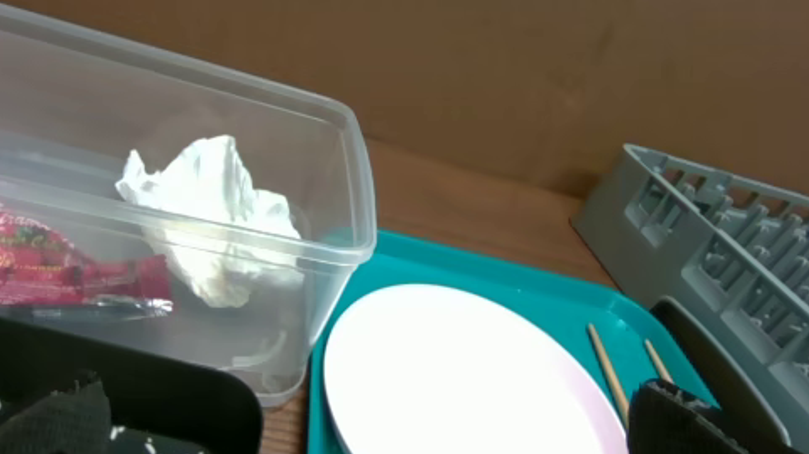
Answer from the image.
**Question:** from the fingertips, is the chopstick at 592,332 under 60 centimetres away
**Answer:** Yep.

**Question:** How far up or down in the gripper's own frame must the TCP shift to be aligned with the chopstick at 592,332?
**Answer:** 20.9 centimetres down.

